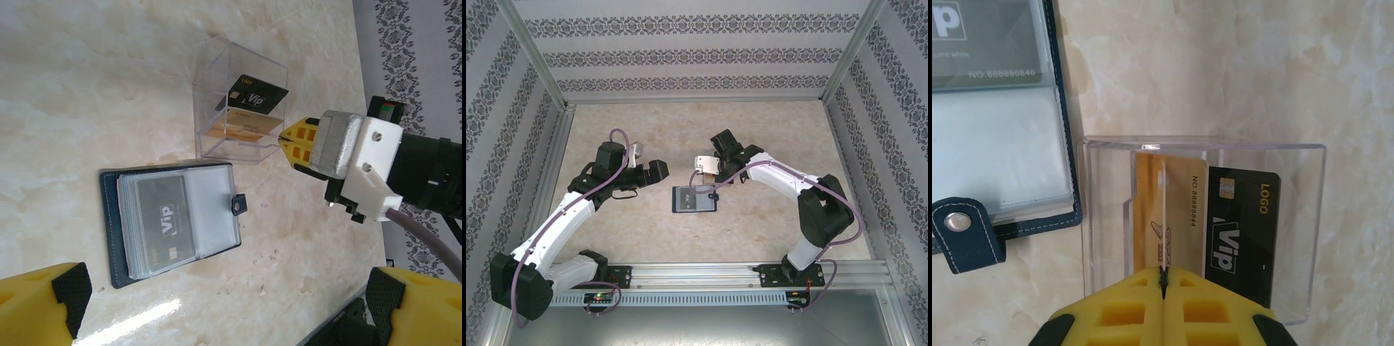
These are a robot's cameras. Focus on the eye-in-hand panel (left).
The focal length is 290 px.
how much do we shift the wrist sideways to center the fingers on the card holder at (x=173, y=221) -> Left 0.054 meters
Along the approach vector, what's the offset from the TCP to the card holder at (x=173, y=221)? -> 0.165 meters
